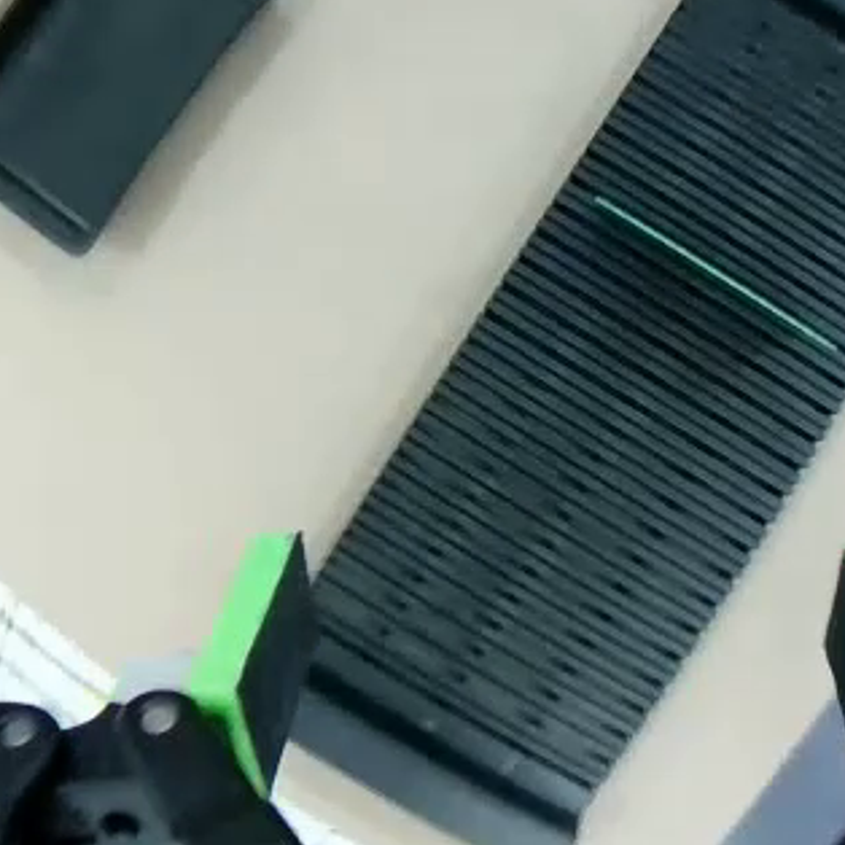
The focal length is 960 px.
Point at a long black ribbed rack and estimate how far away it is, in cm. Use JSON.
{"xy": [571, 504], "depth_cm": 45.7}
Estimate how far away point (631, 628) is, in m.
0.45
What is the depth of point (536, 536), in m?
0.45
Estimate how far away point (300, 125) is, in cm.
49.1
